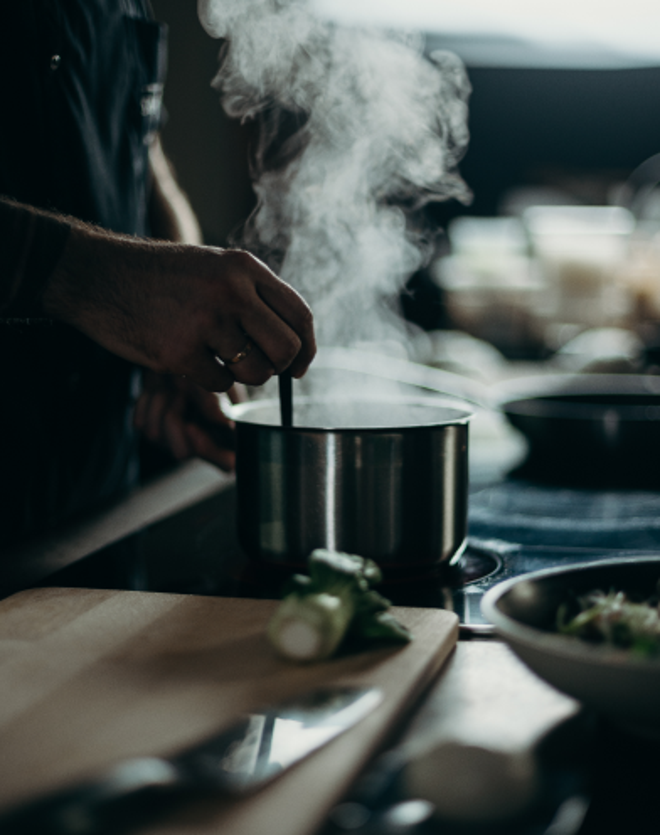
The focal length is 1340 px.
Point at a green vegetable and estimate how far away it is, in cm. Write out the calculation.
Location: (332, 608)
Endpoints: (268, 633), (376, 591)
Size in pixels = √((376 − 268)² + (633 − 591)²) = 116 px
Physical size ≈ 6.7 cm
Distance from the camera = focal length × physical size / size in pixels = 1340 × 6.7 / 116 = 77.4 cm
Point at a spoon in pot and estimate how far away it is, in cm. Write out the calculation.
Location: (287, 398)
Endpoints: (285, 371), (287, 425)
Size in pixels = √((287 − 285)² + (425 − 371)²) = 54 px
Physical size ≈ 3.8 cm
Distance from the camera = focal length × physical size / size in pixels = 1340 × 3.8 / 54 = 94.3 cm
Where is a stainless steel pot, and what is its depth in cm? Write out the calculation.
Location: (354, 480)
Endpoints: (236, 477), (467, 482)
Size in pixels = √((467 − 236)² + (482 − 477)²) = 231 px
Physical size ≈ 15.3 cm
Distance from the camera = focal length × physical size / size in pixels = 1340 × 15.3 / 231 = 88.8 cm
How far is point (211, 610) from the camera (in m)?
0.857
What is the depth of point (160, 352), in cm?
90.0
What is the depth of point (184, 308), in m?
0.884
